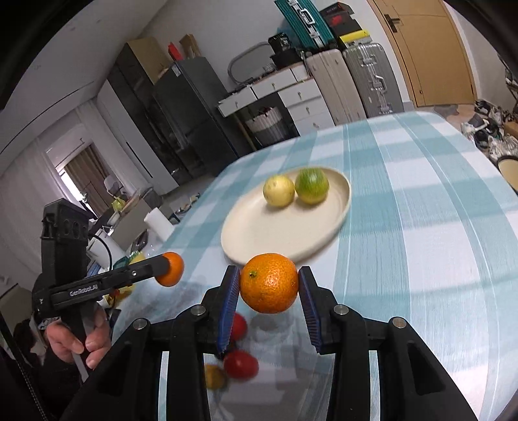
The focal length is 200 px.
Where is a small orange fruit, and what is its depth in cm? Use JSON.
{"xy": [268, 281], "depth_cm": 10.9}
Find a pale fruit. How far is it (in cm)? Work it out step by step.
Position in the image: (279, 189)
Edges: (278, 175), (278, 207)
Apparent size = 207 − 175 = 32 px
True size ≈ 4.7 cm
Distance = focal length × true size ÷ apparent size = 200 × 4.7 ÷ 32 = 29.4 cm
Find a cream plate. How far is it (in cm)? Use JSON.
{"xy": [294, 231], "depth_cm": 25.9}
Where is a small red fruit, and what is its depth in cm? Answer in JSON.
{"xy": [240, 364], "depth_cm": 13.0}
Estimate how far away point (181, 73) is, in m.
1.41
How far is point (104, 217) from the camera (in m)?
1.20
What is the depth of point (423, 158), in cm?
23.2
